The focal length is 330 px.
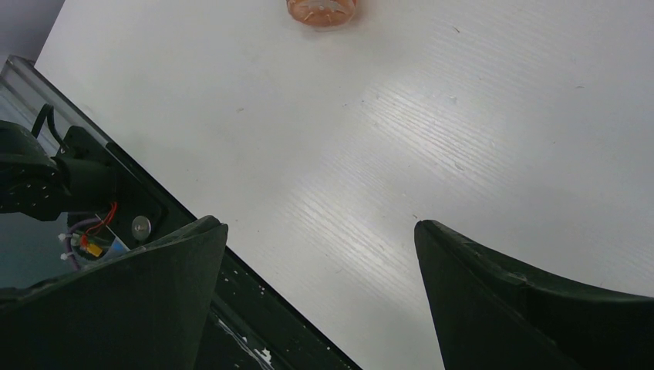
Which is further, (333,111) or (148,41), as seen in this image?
(148,41)

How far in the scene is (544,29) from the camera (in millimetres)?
270

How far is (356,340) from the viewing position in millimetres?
310

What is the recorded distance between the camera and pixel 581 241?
25.4 centimetres

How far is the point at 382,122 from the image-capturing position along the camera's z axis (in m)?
0.312

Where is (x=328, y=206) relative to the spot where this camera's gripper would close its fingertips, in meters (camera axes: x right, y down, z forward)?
(0.007, 0.005, 0.177)

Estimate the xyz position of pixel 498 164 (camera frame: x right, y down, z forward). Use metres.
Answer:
(0.146, -0.016, 0.277)

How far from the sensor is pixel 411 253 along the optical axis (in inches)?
11.70

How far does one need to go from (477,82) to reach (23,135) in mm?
441

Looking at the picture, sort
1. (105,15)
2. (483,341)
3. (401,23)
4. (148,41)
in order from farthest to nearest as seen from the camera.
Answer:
(105,15), (148,41), (401,23), (483,341)

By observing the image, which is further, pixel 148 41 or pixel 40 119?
pixel 40 119

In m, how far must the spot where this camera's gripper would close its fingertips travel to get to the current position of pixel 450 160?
0.184

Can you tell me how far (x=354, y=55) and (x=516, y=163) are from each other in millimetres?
176

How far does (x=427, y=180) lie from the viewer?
0.970ft

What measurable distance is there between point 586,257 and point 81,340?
313 mm

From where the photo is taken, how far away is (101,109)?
44.0 cm

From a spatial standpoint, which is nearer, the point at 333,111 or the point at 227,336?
the point at 333,111

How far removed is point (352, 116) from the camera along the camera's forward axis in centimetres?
32.2

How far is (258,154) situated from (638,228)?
1.078 ft

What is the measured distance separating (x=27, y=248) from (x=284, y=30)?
47.9 centimetres

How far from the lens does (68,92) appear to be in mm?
464

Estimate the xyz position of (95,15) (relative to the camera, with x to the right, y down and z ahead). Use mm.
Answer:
(-316, -231, 453)

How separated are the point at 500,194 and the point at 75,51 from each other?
1.857 feet

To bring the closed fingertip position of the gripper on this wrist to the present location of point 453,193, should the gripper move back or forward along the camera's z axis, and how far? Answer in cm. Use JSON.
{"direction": "forward", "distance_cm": 13.9}

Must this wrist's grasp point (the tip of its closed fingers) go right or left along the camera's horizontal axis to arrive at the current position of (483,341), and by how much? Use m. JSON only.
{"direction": "right", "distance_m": 0.044}

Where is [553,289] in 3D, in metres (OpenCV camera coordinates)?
(0.048, 0.022, 0.070)

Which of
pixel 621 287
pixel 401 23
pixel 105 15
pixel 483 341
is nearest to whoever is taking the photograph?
pixel 483 341
